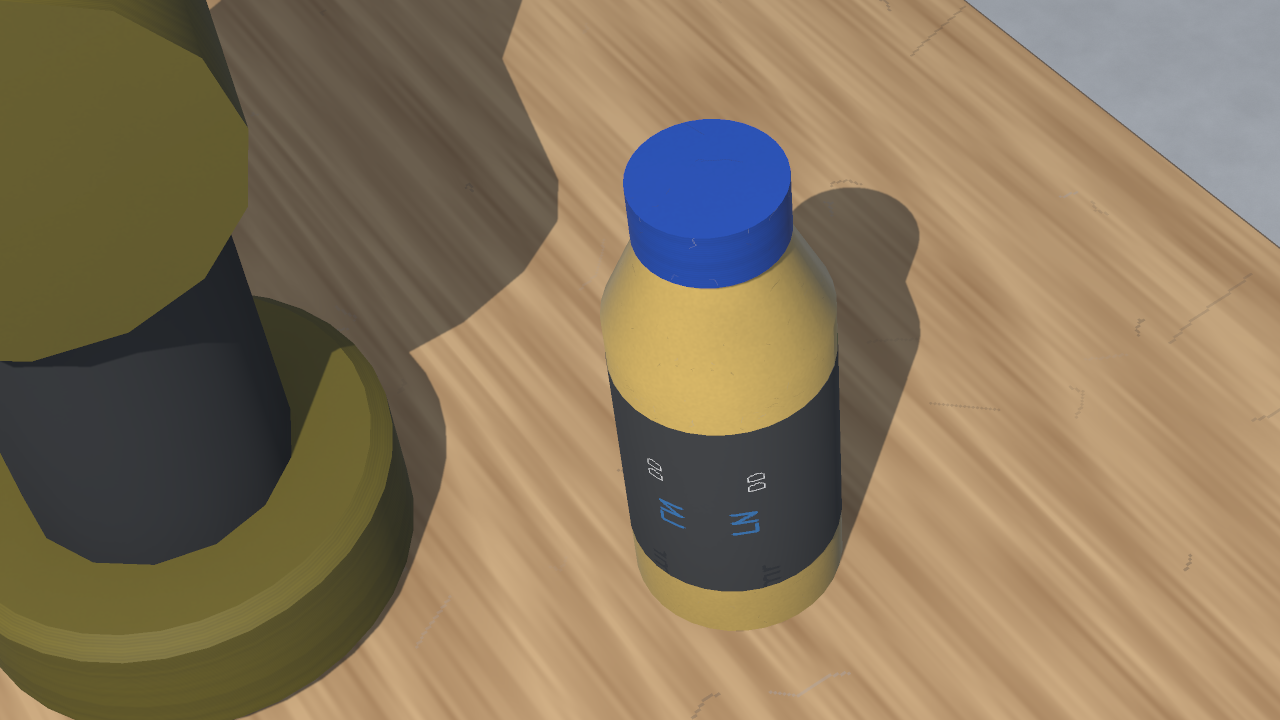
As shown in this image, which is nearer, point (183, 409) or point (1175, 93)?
point (183, 409)

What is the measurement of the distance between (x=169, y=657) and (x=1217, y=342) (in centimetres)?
24.4

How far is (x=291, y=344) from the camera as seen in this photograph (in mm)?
467

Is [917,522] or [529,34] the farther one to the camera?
[529,34]

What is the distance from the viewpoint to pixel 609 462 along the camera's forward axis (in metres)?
0.482

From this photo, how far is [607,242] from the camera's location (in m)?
0.527

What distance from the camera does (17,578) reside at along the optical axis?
1.418ft

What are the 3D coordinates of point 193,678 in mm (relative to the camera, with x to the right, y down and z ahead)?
(-90, 64, 428)

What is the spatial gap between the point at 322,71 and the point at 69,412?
204 mm

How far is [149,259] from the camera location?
1.166 ft

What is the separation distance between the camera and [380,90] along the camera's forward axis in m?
0.570

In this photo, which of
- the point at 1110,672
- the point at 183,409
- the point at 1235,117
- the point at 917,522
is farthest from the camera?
the point at 1235,117

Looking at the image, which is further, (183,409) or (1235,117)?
(1235,117)

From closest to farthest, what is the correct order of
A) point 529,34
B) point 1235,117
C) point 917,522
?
1. point 917,522
2. point 529,34
3. point 1235,117

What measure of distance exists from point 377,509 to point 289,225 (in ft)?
0.403

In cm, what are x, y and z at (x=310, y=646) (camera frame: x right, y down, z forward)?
(-6.8, 5.9, 43.9)

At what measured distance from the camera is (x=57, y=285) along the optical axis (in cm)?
35.3

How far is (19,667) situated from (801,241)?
0.185 meters

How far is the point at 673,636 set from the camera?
1.480 ft

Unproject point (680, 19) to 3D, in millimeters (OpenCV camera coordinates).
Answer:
(11, -93, 578)

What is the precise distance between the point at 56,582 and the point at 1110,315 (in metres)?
0.244

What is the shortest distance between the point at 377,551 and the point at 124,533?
0.174ft

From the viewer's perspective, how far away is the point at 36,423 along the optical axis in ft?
1.305
